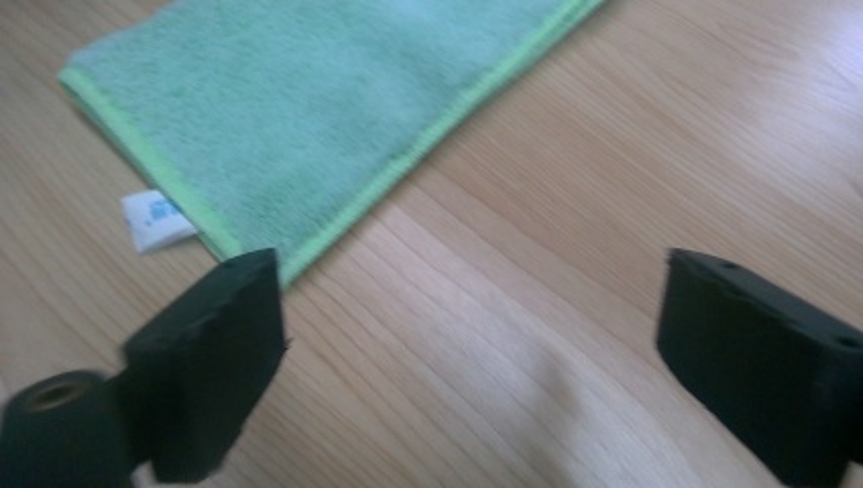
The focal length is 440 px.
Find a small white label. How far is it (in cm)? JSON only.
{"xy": [159, 226], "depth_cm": 14.4}
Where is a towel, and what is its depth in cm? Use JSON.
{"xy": [273, 104], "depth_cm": 17.0}
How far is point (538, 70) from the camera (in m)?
0.188
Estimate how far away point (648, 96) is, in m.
0.183
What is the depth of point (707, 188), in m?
0.165
